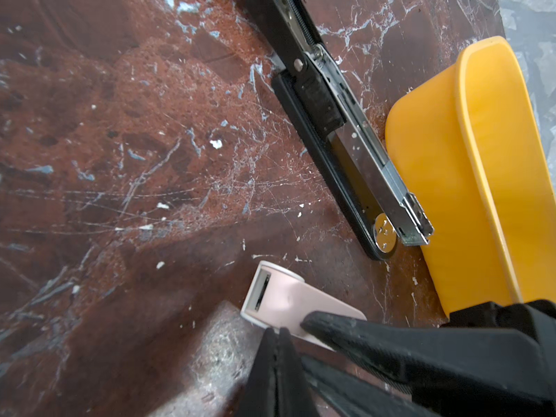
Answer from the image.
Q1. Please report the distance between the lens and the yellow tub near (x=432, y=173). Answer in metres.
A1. about 0.174 metres

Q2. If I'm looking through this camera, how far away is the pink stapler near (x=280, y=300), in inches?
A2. about 4.2 inches

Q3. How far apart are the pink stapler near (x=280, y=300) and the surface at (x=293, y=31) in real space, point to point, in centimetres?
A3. about 13.3 centimetres

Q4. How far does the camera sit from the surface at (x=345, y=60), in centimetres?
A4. about 19.3 centimetres

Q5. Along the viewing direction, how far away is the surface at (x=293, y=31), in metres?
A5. about 0.129 metres

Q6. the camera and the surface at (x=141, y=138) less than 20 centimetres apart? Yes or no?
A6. yes

